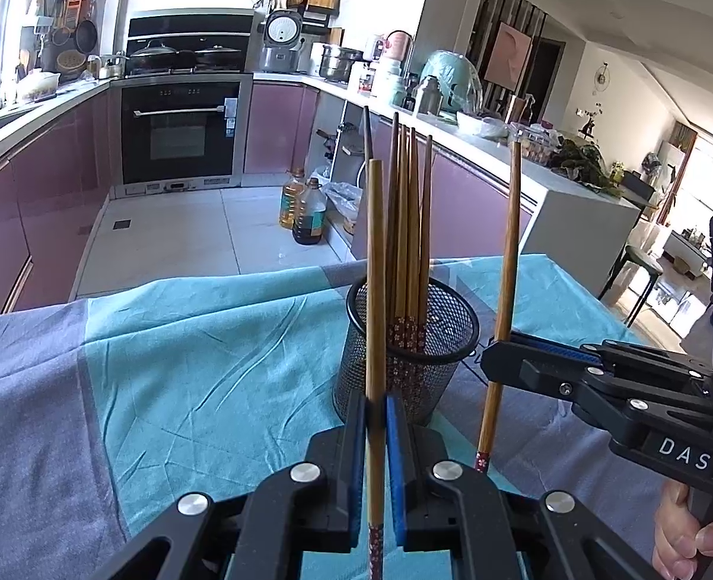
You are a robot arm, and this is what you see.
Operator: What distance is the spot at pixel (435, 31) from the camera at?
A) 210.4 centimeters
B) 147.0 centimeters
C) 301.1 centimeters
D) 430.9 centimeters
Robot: B) 147.0 centimeters
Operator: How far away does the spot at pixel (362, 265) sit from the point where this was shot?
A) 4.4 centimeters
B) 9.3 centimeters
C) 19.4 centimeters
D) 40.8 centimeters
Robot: D) 40.8 centimeters
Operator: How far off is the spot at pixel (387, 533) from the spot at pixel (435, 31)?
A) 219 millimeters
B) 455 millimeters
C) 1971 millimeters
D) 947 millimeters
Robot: C) 1971 millimeters
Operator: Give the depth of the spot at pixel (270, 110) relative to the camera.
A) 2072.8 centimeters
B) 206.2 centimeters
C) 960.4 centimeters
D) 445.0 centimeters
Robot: B) 206.2 centimeters
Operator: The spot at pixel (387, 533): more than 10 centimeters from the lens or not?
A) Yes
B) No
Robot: A) Yes
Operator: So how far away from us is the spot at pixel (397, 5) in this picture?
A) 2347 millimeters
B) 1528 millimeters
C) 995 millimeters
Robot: B) 1528 millimeters
